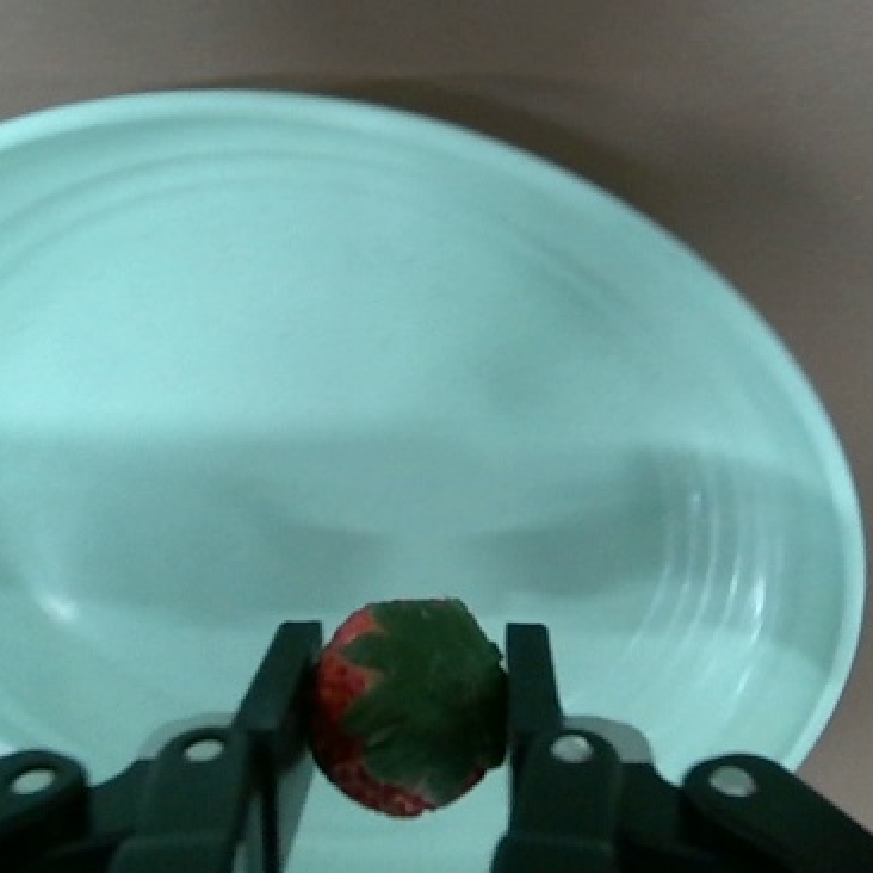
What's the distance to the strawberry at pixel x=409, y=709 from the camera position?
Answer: approx. 13.3 centimeters
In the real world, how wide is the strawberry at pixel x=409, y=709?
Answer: approx. 2.8 centimeters
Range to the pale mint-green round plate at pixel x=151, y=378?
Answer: approx. 16.4 centimeters
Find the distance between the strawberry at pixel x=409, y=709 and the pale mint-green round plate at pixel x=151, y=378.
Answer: approx. 7.3 centimeters
